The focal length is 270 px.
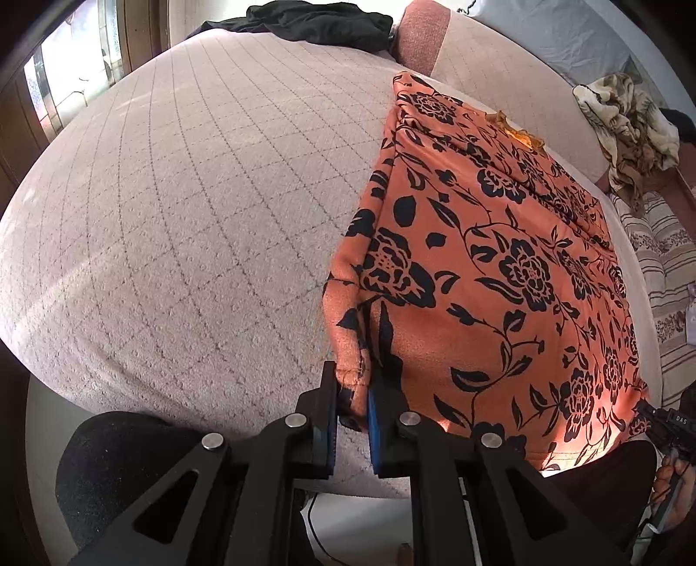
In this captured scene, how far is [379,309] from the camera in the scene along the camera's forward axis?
0.15 meters

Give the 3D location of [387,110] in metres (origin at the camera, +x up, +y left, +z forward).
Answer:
(0.235, -0.050, 0.270)

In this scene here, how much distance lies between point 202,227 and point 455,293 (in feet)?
0.56

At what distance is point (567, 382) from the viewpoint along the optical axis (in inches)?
6.47

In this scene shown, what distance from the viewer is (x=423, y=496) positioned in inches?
1.89

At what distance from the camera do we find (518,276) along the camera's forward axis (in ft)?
0.63

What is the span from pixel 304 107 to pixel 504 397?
1.073ft

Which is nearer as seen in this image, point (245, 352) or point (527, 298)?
point (245, 352)

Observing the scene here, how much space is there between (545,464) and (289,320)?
0.718 ft

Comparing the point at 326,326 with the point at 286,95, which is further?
the point at 286,95

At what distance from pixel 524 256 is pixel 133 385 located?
0.31m

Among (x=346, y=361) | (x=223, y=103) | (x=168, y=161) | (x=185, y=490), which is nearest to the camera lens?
(x=185, y=490)

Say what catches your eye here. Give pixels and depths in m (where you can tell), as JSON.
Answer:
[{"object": "orange floral garment", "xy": [491, 271], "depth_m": 0.186}, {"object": "black clothes", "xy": [312, 21]}, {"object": "quilted bed", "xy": [182, 226], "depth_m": 0.145}]

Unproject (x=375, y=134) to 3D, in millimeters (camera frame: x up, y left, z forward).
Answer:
(171, -29, 238)

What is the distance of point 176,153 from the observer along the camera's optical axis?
168mm

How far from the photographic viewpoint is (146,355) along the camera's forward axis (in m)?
0.12

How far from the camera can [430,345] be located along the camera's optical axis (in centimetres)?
15.0

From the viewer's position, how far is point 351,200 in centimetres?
18.8
